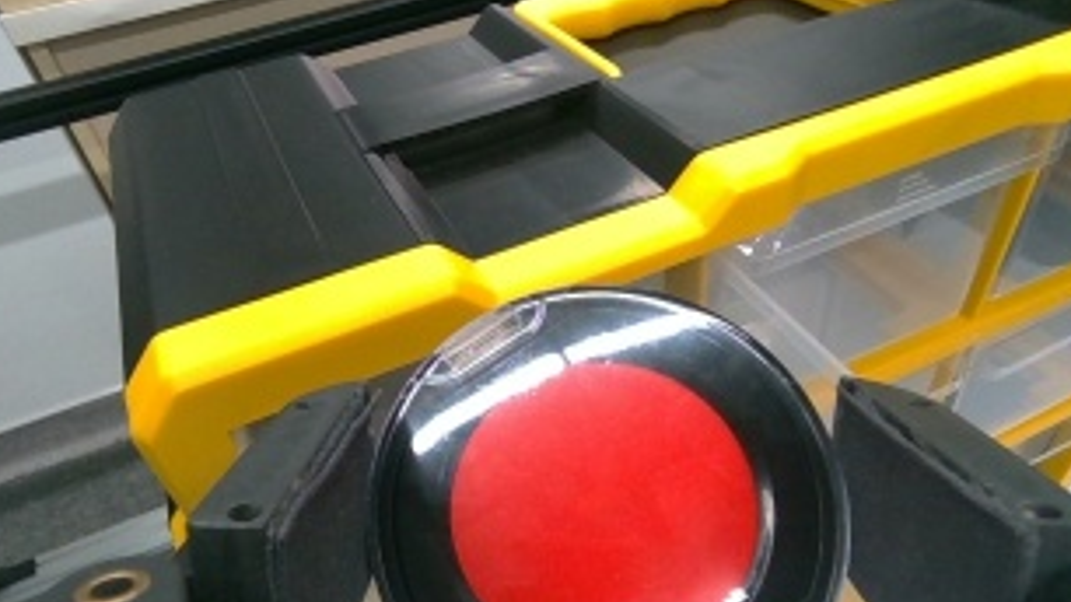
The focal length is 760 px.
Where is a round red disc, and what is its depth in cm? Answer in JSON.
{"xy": [607, 491], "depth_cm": 7.9}
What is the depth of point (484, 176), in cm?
20.0
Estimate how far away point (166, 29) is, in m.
1.115
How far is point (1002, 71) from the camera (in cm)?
19.9
